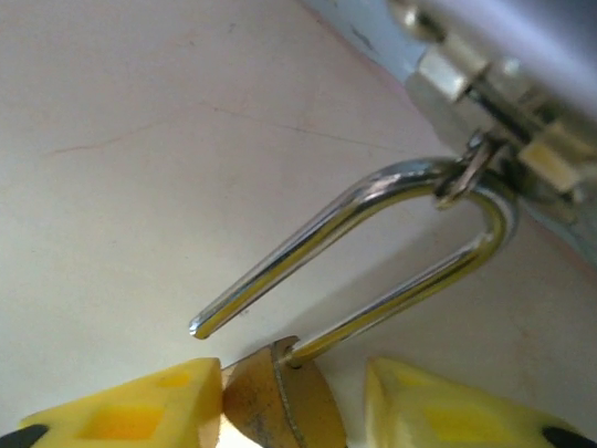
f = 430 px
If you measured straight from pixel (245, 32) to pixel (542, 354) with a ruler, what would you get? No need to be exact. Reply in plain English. The segment joining pixel (245, 32) and pixel (542, 354) has a length of 9 centimetres.
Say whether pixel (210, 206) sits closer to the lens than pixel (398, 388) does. no
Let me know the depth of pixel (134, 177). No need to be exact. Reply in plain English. The camera sees pixel (134, 177) at a depth of 11 centimetres.
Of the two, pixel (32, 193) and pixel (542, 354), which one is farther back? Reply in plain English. Looking at pixel (32, 193) and pixel (542, 354), the one further back is pixel (32, 193).
